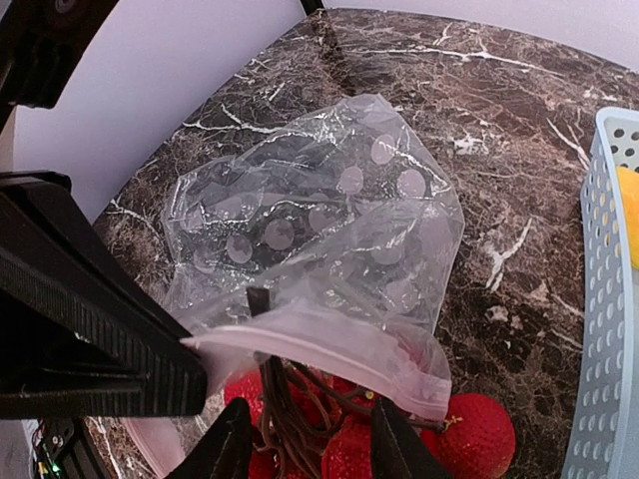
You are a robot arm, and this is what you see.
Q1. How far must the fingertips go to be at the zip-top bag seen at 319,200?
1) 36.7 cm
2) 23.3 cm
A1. 2

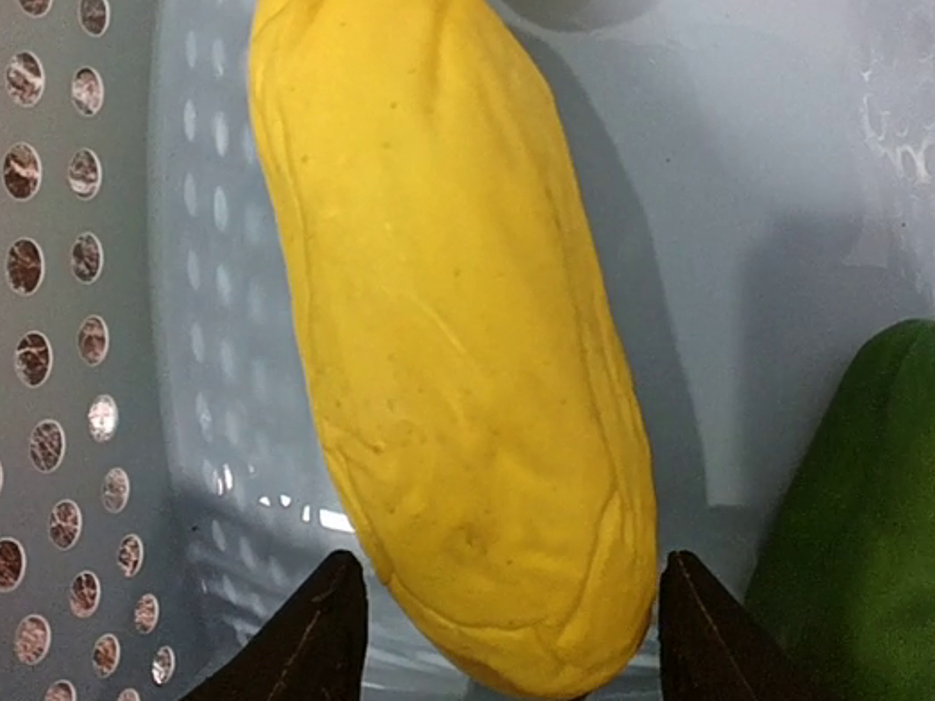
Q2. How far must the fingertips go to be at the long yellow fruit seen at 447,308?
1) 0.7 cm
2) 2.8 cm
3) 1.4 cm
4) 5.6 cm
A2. 4

